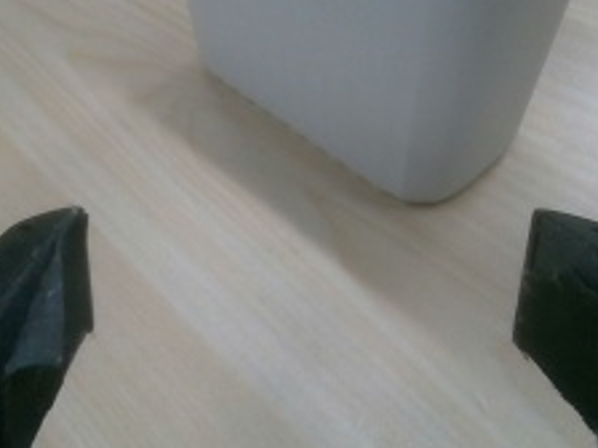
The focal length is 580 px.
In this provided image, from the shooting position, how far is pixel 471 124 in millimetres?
190

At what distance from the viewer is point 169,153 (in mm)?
244

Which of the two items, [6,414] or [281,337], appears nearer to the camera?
[6,414]

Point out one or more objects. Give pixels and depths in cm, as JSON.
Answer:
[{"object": "caddy", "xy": [393, 28], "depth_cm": 16.2}]

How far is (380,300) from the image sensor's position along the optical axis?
0.20m

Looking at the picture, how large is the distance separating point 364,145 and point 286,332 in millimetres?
72

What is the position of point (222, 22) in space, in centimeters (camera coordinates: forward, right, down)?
(22.8, -3.1, -8.1)

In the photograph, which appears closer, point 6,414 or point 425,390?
point 6,414

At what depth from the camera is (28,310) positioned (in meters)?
0.07

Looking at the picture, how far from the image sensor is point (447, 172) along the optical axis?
0.21 meters

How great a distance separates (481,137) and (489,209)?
0.112ft

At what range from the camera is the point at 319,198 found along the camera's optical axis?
228 mm

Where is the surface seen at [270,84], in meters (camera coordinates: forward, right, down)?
(0.230, -0.012, -0.056)

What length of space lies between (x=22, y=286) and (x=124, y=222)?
6.11 inches

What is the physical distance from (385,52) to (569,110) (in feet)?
0.40

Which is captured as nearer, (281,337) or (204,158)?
(281,337)

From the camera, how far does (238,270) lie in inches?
8.29

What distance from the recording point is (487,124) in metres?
0.20
